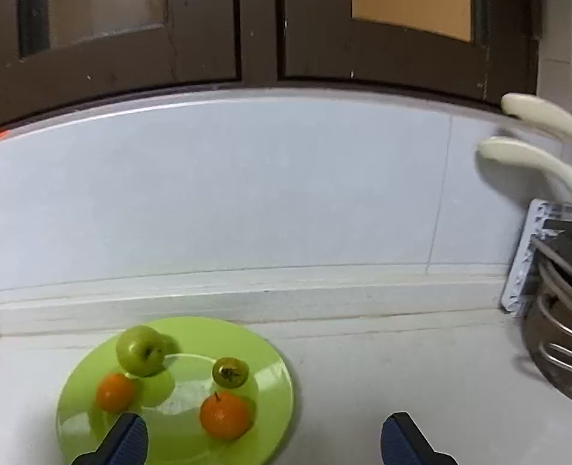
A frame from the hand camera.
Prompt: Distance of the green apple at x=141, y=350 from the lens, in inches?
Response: The depth is 12.3 inches.

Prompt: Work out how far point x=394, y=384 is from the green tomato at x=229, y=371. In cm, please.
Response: Around 16.5 centimeters.

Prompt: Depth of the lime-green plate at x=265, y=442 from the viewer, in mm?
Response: About 252 millimeters from the camera.

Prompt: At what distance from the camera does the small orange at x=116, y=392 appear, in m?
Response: 0.281 meters or so.

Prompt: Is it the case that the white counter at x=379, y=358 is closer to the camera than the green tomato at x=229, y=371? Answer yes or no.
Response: no

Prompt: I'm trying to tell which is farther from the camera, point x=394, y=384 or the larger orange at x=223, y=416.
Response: Point x=394, y=384.

